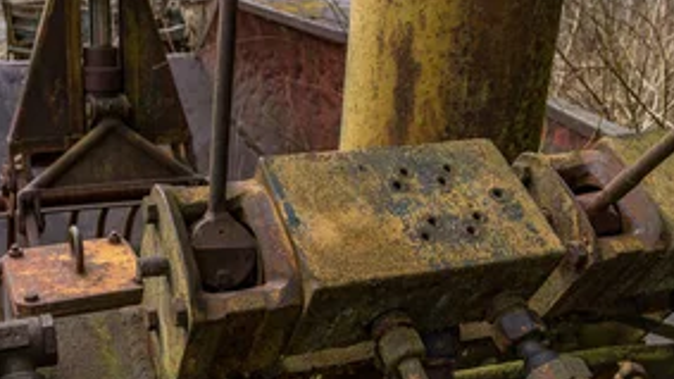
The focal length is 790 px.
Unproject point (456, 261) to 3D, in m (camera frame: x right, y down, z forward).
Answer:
(0.10, 0.06, 0.71)

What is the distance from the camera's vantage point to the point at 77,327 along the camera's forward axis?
771 mm

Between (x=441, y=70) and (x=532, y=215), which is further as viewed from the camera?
(x=441, y=70)

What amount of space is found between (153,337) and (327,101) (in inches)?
101

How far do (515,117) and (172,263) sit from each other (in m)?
0.58

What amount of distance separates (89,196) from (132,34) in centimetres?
51

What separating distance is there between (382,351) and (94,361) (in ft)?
0.94

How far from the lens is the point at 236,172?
3.88 metres

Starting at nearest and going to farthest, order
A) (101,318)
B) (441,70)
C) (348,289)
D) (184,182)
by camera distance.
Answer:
(348,289) < (101,318) < (441,70) < (184,182)

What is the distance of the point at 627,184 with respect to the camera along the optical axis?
762 mm

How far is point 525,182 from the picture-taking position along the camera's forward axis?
0.87 metres

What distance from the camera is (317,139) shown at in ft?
11.1

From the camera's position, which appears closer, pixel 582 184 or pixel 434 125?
pixel 582 184

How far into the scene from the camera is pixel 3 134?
3.46 m

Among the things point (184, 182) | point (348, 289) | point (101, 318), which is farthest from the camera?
point (184, 182)

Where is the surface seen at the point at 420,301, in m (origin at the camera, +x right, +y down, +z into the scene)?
(0.08, 0.10, 0.74)

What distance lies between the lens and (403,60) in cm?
107

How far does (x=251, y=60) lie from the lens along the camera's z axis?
151 inches

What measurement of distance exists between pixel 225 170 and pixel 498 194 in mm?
272

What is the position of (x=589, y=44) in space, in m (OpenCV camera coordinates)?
(1.33, -0.77, 4.42)

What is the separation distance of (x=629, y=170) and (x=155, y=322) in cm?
47

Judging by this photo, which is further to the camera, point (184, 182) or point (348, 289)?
point (184, 182)

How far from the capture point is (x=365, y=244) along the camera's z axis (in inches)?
27.5
